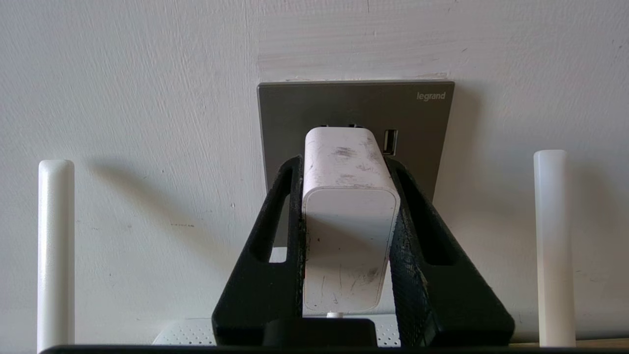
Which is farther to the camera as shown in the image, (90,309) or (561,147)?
(90,309)

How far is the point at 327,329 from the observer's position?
0.061 metres

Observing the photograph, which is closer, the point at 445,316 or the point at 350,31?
the point at 445,316

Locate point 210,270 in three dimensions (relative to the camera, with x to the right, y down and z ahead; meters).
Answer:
(-0.066, 0.057, 0.205)

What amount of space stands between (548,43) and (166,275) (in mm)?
250

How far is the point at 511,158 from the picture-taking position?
177 millimetres

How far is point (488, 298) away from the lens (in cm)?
7.0

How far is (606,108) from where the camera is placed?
0.167m

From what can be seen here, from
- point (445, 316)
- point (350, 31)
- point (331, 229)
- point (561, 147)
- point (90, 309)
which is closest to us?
point (445, 316)

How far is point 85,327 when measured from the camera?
22.0 cm

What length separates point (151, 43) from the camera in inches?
5.67

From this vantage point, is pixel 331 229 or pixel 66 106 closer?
pixel 331 229

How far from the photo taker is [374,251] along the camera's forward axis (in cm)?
10.5

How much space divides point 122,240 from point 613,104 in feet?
0.931

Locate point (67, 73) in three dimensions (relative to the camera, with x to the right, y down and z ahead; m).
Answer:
(-0.112, -0.049, 0.147)

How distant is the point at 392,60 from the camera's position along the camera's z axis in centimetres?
15.4

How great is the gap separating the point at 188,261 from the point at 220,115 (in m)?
0.099

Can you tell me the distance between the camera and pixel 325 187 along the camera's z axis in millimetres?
94

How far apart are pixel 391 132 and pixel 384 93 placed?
0.064ft

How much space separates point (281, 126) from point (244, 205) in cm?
5.5

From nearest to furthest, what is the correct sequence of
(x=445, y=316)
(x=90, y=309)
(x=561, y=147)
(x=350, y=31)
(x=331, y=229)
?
(x=445, y=316)
(x=331, y=229)
(x=350, y=31)
(x=561, y=147)
(x=90, y=309)

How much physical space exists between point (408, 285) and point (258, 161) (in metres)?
0.109

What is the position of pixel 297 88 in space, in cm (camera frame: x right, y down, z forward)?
(-0.7, -4.2, 14.7)
